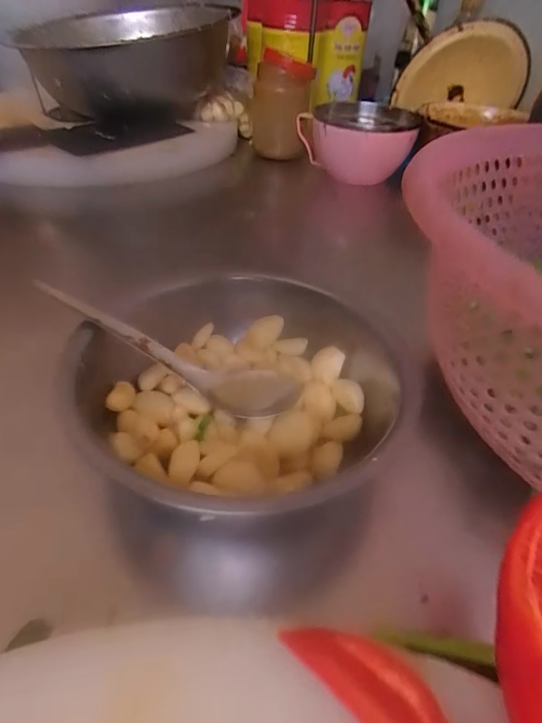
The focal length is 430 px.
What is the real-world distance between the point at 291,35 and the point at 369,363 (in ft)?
2.114

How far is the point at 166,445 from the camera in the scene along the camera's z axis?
221 mm

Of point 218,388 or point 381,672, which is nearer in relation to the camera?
point 381,672

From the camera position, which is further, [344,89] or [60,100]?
[344,89]

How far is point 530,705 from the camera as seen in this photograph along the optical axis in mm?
128

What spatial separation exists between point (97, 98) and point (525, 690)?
28.27 inches

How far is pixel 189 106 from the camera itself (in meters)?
0.665

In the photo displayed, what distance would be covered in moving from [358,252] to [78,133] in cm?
44.4

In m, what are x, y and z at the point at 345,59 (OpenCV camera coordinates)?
(0.128, -0.519, 0.734)

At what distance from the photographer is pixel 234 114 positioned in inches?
27.84

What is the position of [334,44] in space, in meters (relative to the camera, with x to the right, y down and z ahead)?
(0.106, -0.529, 0.715)

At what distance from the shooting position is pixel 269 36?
68.9 centimetres

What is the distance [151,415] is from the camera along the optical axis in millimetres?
242

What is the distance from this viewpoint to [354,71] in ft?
2.508

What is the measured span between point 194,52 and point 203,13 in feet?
0.778

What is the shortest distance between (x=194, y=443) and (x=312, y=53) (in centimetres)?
75.0

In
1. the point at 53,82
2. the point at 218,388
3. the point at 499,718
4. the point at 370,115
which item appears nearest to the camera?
the point at 499,718

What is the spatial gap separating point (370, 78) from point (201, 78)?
62.1 centimetres

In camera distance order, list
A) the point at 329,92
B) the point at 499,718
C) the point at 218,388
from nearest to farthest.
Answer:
the point at 499,718, the point at 218,388, the point at 329,92

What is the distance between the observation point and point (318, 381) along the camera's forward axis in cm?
28.0

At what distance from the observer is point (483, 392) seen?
222 millimetres

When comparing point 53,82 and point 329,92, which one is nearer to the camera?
point 53,82

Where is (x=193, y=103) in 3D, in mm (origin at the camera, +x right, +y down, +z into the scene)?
(-120, -401, 666)
